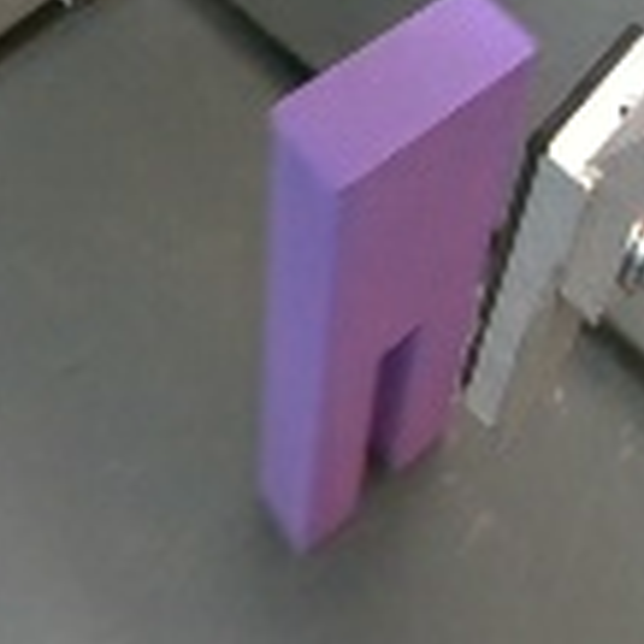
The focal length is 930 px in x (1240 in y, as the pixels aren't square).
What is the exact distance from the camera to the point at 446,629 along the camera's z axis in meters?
0.235

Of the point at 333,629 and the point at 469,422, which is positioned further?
the point at 469,422

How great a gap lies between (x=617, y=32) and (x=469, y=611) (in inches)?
5.20

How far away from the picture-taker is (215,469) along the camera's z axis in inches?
9.88

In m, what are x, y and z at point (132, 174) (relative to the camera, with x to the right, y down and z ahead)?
(-0.063, -0.037, 0.301)

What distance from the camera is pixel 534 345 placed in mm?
131

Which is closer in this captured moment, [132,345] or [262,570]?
[262,570]

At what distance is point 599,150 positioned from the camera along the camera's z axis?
0.109 m

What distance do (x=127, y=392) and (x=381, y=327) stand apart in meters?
0.090

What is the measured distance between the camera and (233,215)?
0.296m

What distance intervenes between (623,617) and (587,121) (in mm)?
154

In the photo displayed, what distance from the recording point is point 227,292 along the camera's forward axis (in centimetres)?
28.0

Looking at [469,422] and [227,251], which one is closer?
[469,422]

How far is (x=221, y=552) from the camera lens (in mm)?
239

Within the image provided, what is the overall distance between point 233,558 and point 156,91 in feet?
0.458

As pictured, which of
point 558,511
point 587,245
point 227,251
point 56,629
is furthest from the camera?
point 227,251

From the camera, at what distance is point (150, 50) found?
0.332 m

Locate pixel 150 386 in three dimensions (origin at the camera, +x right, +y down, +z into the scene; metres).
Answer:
(-0.049, 0.014, 0.262)

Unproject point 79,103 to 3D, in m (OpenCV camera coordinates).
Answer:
(-0.084, -0.057, 0.315)

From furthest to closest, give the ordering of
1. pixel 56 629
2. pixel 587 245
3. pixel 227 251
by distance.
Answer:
1. pixel 227 251
2. pixel 56 629
3. pixel 587 245

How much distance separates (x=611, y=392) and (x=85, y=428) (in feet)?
0.491

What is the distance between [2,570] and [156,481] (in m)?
0.044

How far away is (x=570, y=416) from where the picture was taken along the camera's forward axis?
269 millimetres
